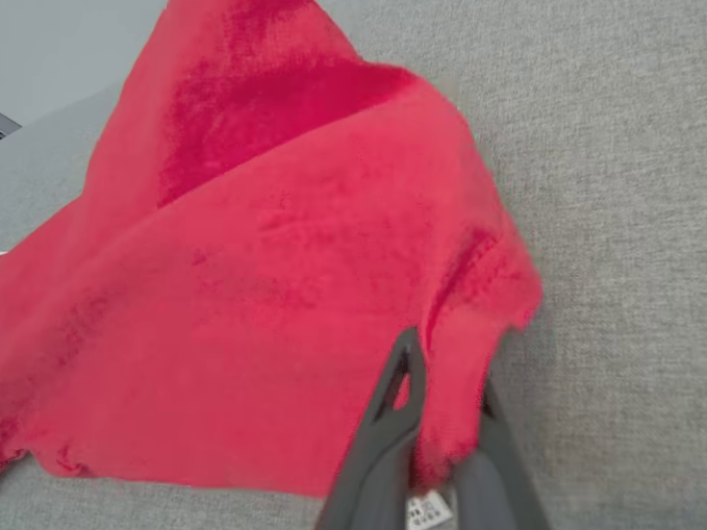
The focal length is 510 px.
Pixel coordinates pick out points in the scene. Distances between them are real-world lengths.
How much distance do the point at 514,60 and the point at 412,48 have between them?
5.7cm

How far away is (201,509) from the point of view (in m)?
0.173

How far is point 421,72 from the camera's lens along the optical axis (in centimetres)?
22.4

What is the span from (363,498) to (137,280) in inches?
5.89

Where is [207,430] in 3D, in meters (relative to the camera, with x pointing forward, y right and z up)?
(0.175, -0.048, -0.055)

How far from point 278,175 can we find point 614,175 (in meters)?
0.103

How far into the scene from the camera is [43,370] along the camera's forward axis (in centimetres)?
21.7

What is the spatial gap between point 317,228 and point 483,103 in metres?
0.084

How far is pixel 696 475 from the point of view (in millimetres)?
102

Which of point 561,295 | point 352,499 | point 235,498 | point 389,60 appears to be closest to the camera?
point 352,499

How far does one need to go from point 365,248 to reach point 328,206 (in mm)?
18

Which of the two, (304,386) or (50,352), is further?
(50,352)

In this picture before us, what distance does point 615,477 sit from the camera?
0.361 feet

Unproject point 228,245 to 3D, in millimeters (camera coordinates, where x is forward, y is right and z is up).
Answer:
(173, -40, 6)

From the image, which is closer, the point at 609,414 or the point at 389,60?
the point at 609,414

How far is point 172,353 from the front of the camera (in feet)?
0.617

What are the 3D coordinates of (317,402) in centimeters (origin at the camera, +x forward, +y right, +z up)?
(15.4, -1.1, -4.1)

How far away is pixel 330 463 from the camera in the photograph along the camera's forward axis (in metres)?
0.146

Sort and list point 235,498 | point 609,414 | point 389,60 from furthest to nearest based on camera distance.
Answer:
point 389,60 → point 235,498 → point 609,414

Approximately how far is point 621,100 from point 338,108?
0.309 feet

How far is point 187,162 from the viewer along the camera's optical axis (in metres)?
0.184

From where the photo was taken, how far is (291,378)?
0.527 feet

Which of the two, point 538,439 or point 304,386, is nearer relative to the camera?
point 538,439
